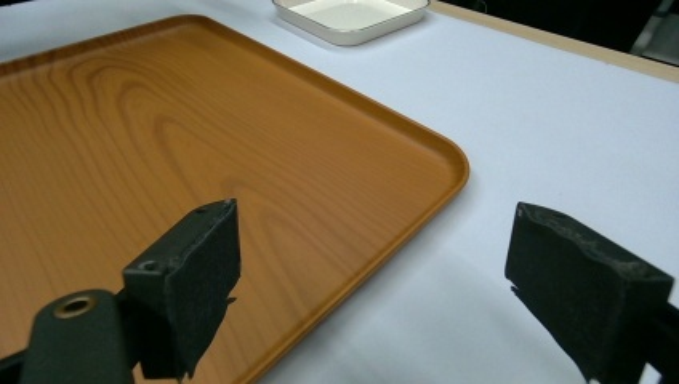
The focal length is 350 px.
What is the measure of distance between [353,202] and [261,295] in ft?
0.250

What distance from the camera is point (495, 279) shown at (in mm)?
181

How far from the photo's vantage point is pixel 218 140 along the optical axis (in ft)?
0.831

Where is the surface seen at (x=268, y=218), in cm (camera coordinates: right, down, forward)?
(-4.1, 1.6, 20.3)

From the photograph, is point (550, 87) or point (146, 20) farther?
point (146, 20)

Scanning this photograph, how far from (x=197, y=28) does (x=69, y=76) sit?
5.47 inches

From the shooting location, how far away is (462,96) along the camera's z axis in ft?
0.980

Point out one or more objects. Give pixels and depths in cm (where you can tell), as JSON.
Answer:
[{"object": "dish", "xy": [353, 13]}, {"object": "tray", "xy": [160, 136], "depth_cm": 25.7}]

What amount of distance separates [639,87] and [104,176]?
430 mm

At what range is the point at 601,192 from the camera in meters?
0.222

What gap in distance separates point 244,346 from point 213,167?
0.124 metres

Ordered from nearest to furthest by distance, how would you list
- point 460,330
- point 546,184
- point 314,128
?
point 460,330, point 546,184, point 314,128

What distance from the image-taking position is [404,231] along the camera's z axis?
0.196 metres

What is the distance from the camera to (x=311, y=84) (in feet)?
0.989

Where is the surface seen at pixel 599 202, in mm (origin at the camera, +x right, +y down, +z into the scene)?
(164, 7, 217)

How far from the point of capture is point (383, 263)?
0.178 metres

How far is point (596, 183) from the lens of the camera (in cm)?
22.7

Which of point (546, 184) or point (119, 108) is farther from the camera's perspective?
point (119, 108)
